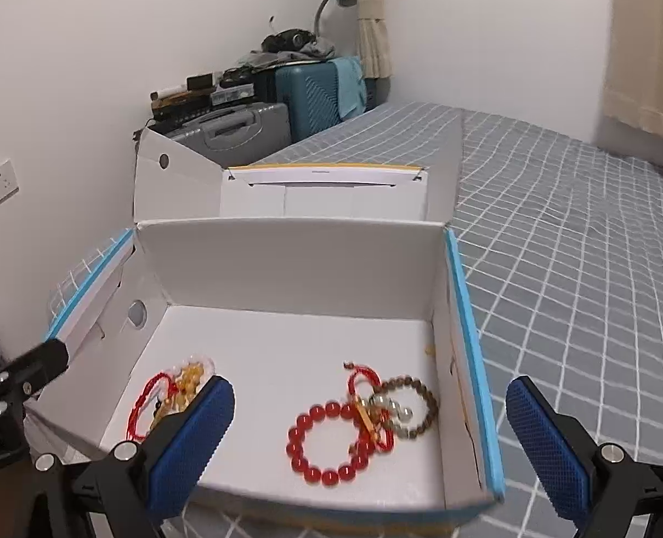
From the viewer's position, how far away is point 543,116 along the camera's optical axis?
930 millimetres

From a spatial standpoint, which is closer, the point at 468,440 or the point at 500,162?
the point at 468,440

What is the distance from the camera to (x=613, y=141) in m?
0.791

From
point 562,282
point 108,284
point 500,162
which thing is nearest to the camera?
point 108,284

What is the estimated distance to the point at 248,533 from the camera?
7.60 inches

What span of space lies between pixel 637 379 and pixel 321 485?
348 millimetres

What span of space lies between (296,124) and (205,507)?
41.66 inches

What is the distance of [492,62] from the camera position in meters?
0.945

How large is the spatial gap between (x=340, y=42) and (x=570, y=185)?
1058 millimetres

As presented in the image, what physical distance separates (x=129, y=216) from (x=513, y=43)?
140.0 centimetres

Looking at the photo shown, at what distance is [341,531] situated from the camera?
0.191 m

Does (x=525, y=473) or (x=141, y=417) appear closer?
(x=525, y=473)

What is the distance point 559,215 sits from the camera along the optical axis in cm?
57.0

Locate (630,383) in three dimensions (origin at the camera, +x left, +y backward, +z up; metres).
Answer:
(-0.317, -0.239, -0.121)

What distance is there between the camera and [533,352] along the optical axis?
0.301m

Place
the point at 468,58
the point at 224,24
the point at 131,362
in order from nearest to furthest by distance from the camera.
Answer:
the point at 131,362
the point at 224,24
the point at 468,58

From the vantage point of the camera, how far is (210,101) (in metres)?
0.892

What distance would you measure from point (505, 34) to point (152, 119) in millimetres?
1196

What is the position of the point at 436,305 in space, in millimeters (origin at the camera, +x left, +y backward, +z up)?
(-102, -316, -36)

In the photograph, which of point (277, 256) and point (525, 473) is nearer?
point (525, 473)

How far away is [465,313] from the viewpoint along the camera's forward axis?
7.95 inches

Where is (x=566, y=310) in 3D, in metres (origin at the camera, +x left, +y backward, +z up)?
(-0.295, -0.349, -0.050)

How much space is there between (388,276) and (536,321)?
190 mm
